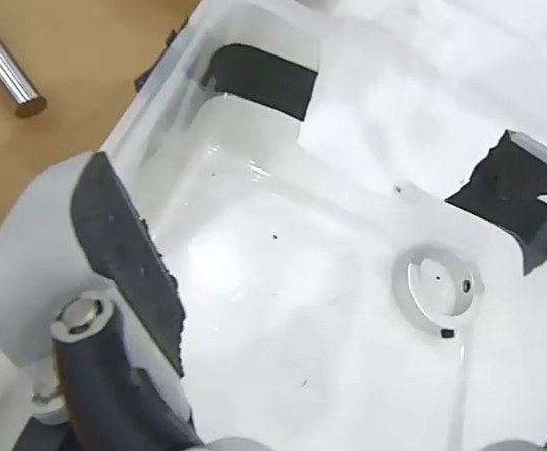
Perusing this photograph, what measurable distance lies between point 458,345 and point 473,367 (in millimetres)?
14

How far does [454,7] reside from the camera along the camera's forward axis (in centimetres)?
37.1

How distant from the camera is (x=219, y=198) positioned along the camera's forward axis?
0.247 meters

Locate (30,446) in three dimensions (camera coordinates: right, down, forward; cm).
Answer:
(-3.8, 3.5, 8.7)

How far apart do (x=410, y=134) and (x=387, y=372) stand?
0.487 ft

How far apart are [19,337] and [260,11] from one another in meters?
0.133

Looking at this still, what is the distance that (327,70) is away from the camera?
300 millimetres

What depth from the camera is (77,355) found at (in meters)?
0.084

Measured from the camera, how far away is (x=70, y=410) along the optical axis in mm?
80

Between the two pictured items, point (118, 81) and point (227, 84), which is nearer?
point (227, 84)

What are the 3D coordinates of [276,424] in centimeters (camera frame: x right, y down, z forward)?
(0.2, 8.4, 21.8)

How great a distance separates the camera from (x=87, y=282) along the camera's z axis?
9.5 cm

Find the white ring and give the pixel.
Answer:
(440,288)

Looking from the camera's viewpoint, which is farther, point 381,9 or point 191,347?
point 381,9

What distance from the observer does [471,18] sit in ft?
1.225

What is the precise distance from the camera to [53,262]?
0.314 feet

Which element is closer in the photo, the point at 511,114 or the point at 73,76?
the point at 73,76
